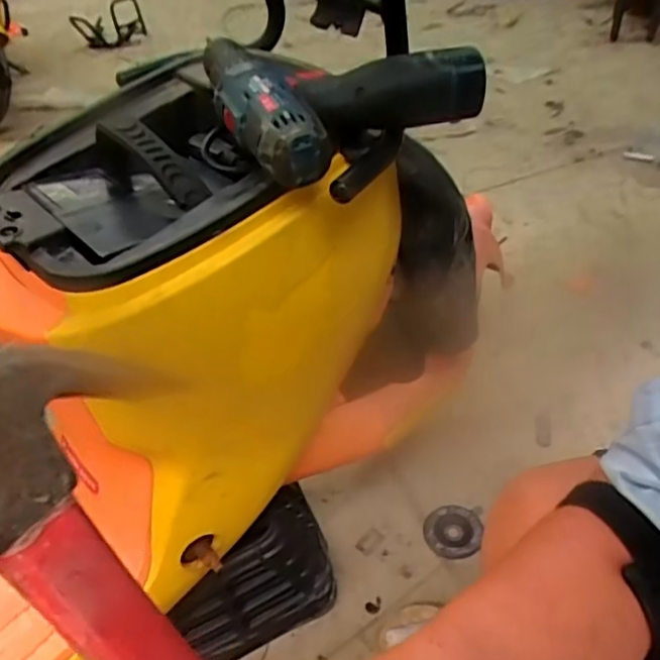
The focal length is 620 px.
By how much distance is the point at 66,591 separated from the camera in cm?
14.2

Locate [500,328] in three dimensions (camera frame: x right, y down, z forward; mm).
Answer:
(351, -3, 1274)

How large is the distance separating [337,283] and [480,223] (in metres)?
0.47

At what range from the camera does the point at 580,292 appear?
4.933 feet

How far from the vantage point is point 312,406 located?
691 millimetres

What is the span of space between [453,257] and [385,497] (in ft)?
1.79

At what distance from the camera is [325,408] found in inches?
28.48

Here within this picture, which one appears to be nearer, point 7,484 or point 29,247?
point 7,484

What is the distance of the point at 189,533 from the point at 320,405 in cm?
19.7

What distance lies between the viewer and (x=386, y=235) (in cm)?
57.3

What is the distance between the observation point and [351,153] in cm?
47.8

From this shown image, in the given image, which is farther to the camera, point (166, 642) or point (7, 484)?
point (166, 642)

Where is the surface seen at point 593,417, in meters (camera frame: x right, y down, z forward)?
(0.507, 0.168, 1.186)

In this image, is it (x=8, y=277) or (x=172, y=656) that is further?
(x=8, y=277)

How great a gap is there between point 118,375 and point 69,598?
0.35m

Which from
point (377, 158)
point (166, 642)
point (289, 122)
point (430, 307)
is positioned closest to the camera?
point (166, 642)

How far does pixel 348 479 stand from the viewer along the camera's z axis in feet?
3.54

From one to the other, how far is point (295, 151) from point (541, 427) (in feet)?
3.02

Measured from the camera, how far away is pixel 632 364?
1.35 metres

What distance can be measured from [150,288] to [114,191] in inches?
6.33

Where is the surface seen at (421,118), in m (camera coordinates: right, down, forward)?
(0.071, -0.165, 0.482)

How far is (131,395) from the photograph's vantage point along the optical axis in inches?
19.43

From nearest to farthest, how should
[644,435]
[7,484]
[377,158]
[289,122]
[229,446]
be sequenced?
1. [7,484]
2. [644,435]
3. [289,122]
4. [377,158]
5. [229,446]
